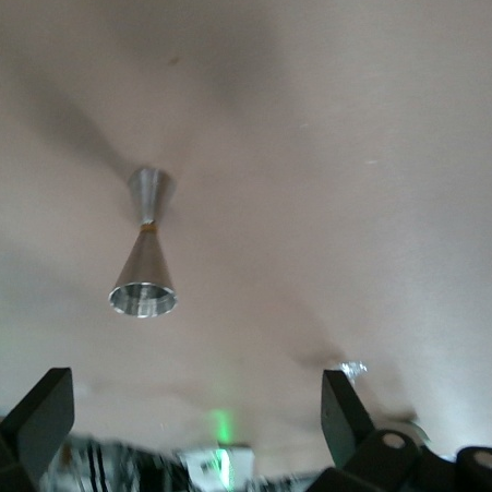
Taken left-right from the claw, the metal jigger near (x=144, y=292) is located 4.8 cm left.
Along the gripper's pointing direction, the metal jigger lies ahead of the fingertips by 14.7 cm.
In the wrist camera image, the vertical offset of the metal jigger from the gripper's pointing line is 0.7 cm up.
